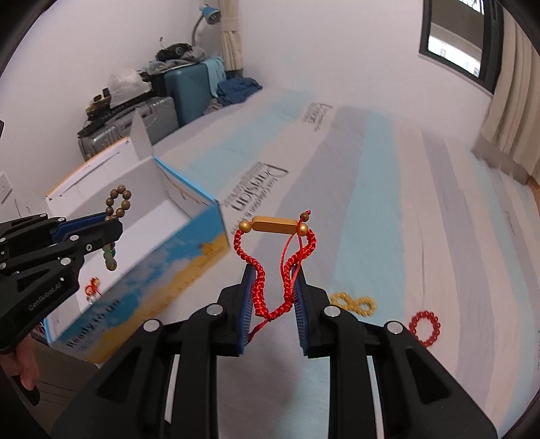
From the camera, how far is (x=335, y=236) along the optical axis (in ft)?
1.311

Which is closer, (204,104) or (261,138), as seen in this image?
(261,138)

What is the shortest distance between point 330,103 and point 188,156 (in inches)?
29.03

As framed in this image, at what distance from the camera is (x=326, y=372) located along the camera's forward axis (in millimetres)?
228

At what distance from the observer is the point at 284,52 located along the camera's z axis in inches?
33.42

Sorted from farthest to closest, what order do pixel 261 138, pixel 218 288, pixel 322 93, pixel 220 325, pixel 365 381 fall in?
pixel 322 93 → pixel 261 138 → pixel 218 288 → pixel 220 325 → pixel 365 381

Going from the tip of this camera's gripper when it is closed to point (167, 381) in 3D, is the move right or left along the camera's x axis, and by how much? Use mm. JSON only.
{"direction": "left", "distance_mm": 41}

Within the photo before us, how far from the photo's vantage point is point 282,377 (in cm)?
22.3

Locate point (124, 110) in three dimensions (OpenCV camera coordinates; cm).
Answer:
(-63.2, -45.8, 60.6)

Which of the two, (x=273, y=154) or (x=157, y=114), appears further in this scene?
(x=157, y=114)

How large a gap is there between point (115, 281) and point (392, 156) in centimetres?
82.7

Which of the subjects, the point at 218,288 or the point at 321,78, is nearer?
the point at 218,288

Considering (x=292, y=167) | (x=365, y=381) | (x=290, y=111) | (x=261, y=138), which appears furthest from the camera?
(x=290, y=111)

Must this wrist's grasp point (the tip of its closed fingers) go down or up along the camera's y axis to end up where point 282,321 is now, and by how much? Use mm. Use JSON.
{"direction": "down", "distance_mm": 113}

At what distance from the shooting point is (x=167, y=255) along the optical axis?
0.237 metres

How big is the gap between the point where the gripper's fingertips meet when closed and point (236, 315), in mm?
55

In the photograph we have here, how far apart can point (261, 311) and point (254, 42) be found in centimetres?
128.6

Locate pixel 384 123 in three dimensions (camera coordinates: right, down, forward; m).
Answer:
(0.515, -0.456, 0.812)

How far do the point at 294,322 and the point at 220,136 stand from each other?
652 millimetres

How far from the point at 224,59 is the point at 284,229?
1165 millimetres

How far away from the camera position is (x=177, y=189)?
35.5 cm

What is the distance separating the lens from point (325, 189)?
19.83 inches

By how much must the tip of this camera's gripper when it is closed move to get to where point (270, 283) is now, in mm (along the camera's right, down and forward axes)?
(-9, 65, 194)

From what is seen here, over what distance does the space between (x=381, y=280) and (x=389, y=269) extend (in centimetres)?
3.6

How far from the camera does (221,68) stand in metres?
0.873

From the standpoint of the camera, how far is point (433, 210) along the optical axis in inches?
18.64

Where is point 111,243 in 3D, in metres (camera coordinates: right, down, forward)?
(-0.132, 0.020, 0.129)
